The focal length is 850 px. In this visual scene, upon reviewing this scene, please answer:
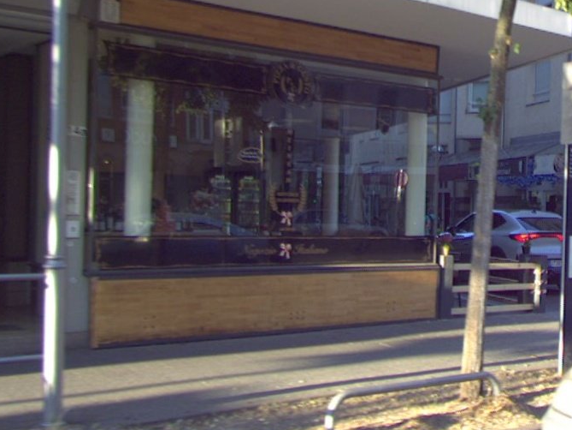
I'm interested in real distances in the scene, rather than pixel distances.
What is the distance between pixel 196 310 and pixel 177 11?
316 centimetres

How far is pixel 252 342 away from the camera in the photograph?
9565 mm

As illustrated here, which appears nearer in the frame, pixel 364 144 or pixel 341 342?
pixel 341 342

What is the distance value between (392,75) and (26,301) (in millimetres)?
5551

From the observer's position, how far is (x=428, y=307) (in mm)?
11318

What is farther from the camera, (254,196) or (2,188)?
(254,196)

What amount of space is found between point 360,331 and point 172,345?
2274mm

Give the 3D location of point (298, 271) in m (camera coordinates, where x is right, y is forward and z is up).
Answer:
(0.18, 10.41, -0.66)

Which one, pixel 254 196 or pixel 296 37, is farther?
pixel 254 196

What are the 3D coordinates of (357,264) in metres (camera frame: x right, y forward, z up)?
(0.93, 10.80, -0.60)

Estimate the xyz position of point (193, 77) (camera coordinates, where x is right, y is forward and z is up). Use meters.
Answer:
(-0.97, 9.77, 1.46)

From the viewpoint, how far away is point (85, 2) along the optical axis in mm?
9267

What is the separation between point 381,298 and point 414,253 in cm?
79

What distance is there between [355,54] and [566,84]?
11.9 feet

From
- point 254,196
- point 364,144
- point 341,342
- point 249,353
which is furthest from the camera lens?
point 254,196

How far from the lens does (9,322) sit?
32.3 feet

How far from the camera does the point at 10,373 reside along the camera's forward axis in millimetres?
7963

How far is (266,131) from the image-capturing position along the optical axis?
19.9 m

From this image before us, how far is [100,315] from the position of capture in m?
9.35

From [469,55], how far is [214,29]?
4222mm

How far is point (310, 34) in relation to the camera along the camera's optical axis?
10.5 metres

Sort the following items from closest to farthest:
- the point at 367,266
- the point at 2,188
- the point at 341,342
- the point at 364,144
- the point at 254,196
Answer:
the point at 341,342
the point at 367,266
the point at 2,188
the point at 364,144
the point at 254,196

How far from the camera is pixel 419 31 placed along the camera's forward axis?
1092cm
